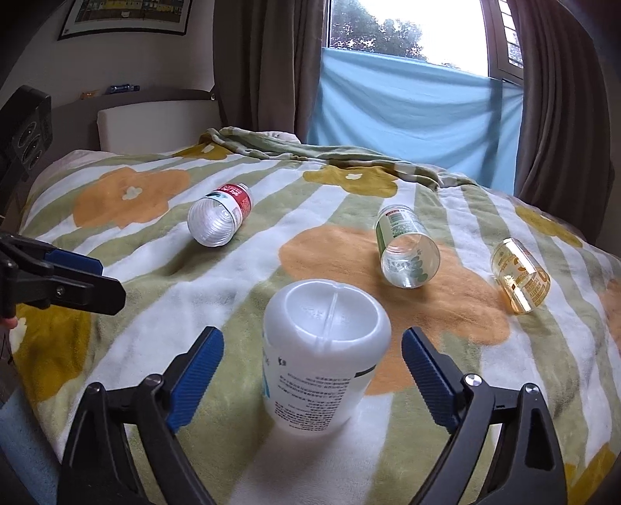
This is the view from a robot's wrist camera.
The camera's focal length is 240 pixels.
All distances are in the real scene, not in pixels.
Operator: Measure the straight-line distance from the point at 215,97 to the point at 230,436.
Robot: 143.9 cm
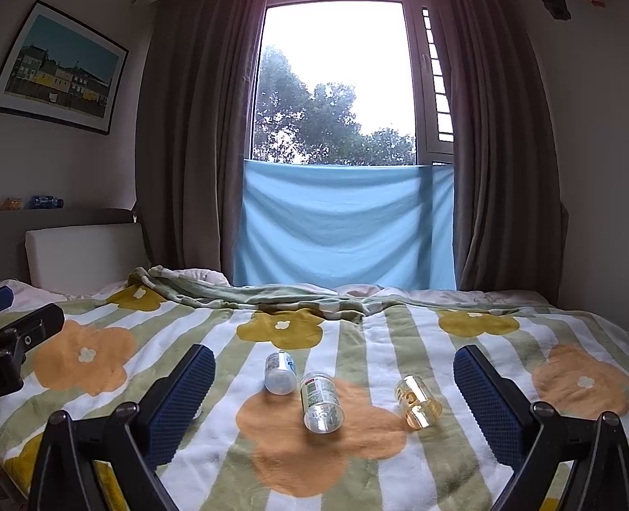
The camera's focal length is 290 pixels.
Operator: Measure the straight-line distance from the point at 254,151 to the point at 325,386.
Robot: 126.5 cm
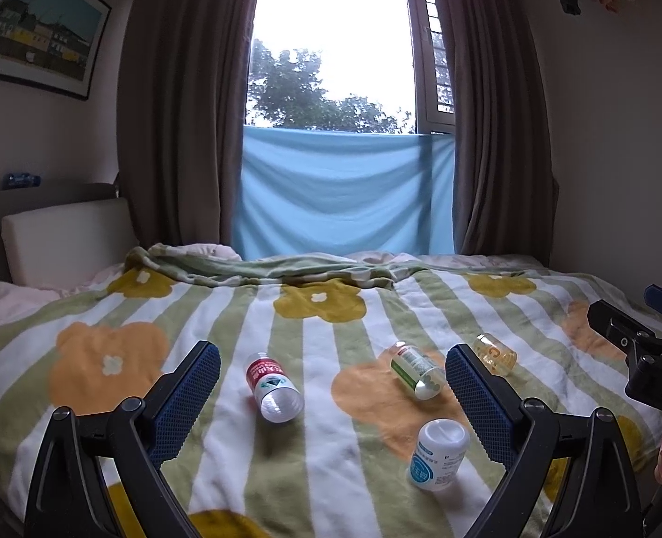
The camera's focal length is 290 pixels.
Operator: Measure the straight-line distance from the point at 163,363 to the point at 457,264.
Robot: 106.8 cm
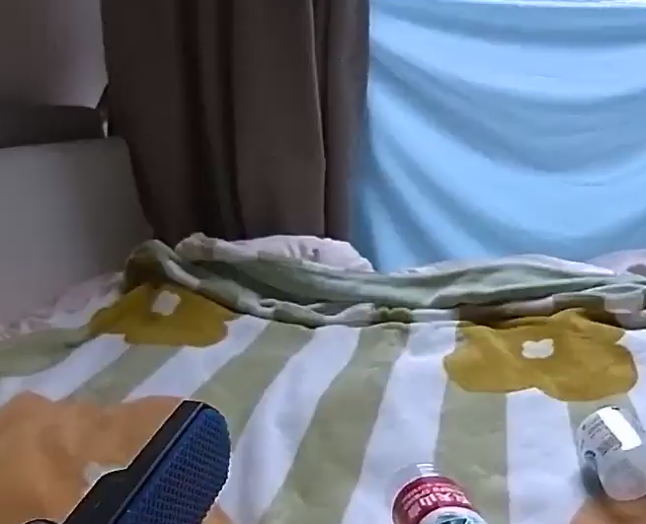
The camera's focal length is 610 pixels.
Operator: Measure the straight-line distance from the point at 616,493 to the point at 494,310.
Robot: 42.8 cm
